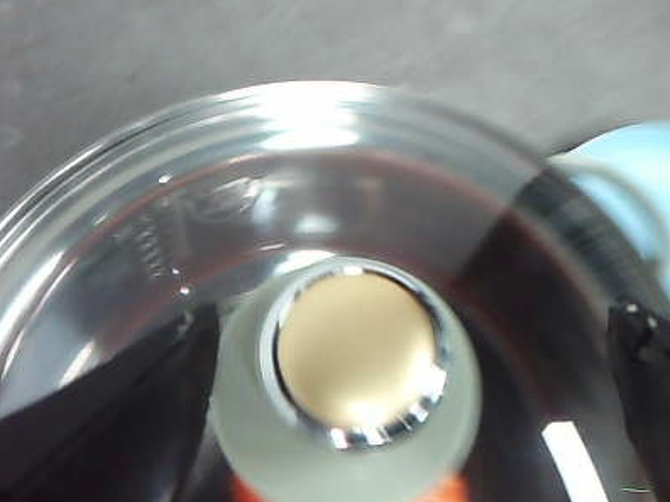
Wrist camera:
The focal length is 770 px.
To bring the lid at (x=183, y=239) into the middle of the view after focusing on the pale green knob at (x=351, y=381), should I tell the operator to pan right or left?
Left

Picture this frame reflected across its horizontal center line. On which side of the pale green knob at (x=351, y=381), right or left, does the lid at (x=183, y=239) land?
Left

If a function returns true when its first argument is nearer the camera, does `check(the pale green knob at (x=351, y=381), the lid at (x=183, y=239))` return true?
Yes

